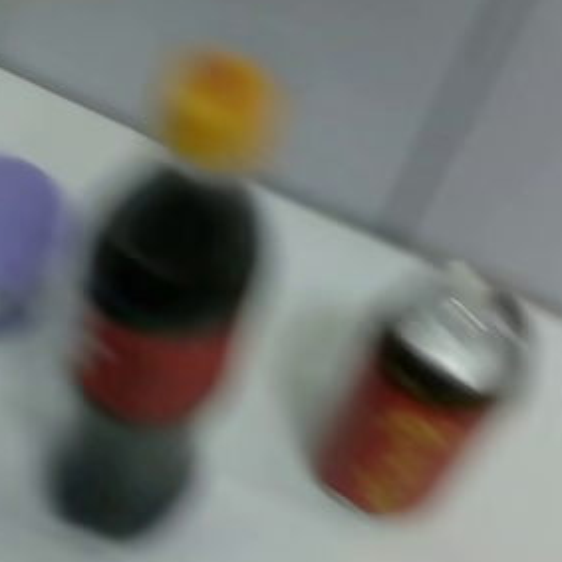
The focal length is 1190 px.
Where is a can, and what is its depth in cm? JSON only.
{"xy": [445, 354], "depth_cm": 44.9}
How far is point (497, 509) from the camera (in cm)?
57.4
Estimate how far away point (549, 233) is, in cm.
61.4
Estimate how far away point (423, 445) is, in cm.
48.1
